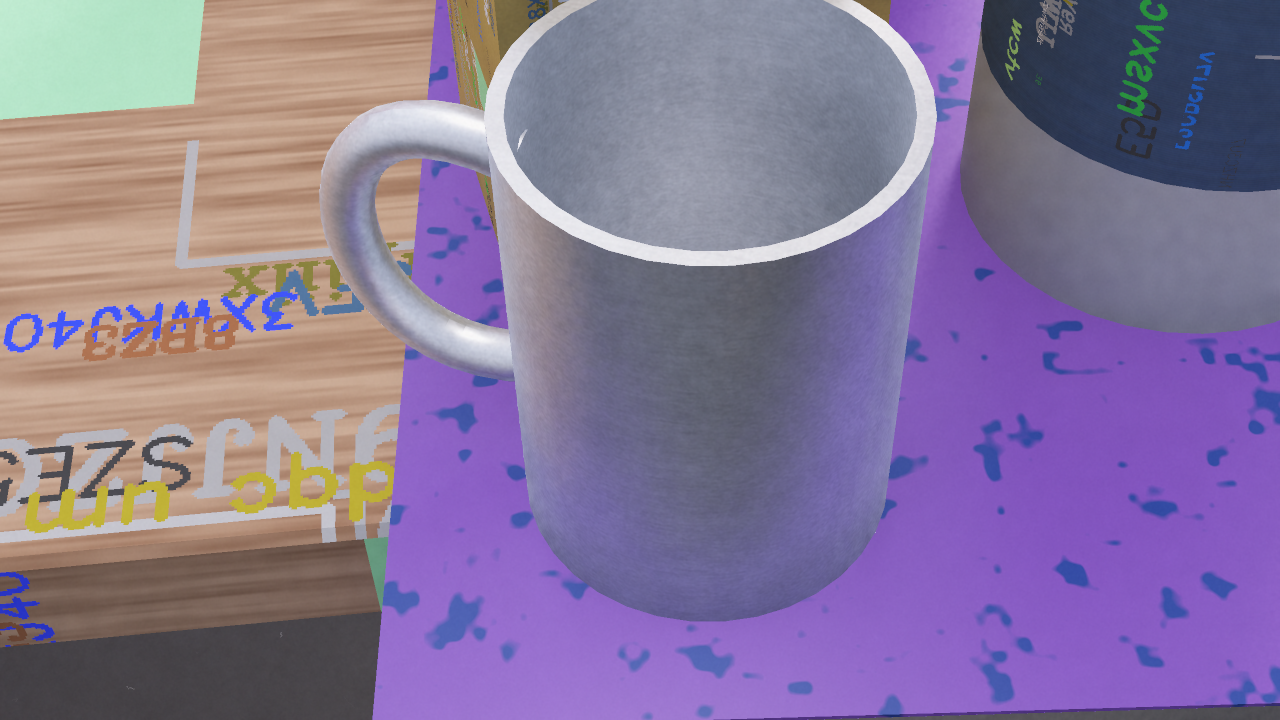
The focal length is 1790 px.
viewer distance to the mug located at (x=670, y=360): 10.6 inches
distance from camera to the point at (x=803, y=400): 11.1 inches
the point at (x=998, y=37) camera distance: 13.9 inches
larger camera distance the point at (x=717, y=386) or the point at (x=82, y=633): the point at (x=82, y=633)
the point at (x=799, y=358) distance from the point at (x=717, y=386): 0.5 inches
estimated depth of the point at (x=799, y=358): 10.7 inches
